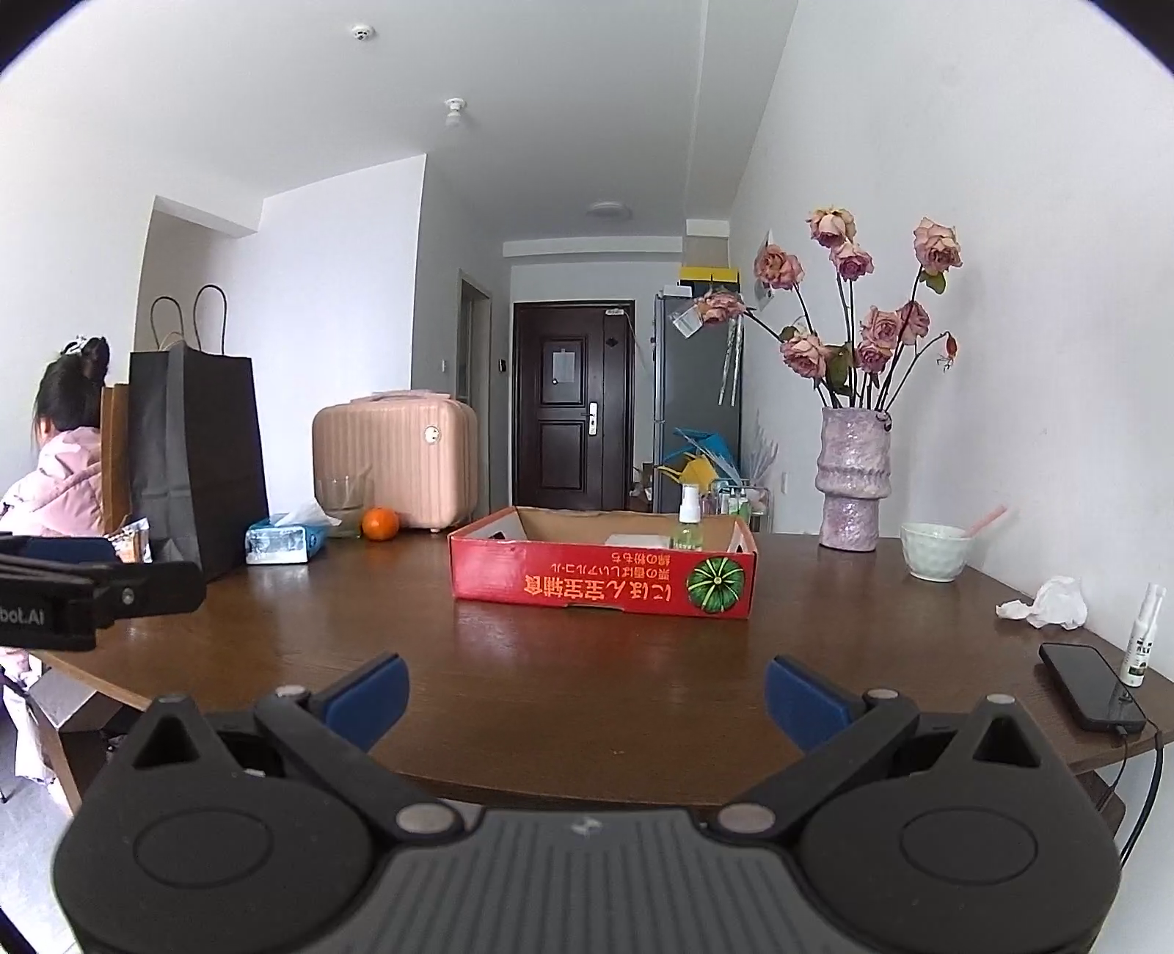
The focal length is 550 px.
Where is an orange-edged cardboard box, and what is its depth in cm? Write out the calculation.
Pixel: (523, 555)
Endpoints: (450, 555), (755, 568)
Size in the image = √((755 − 450)² + (568 − 555)²) = 305 px
Actual size ≈ 32.4 cm
Distance from the camera = focal length × actual size ÷ size in the image = 550 × 32.4 ÷ 305 = 58.4 cm
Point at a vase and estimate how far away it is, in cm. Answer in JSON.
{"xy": [853, 442], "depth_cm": 81.6}
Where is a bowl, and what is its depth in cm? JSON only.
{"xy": [935, 551], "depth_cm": 64.6}
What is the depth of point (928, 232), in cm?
57.7
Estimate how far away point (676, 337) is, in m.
3.304
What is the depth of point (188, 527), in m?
0.580
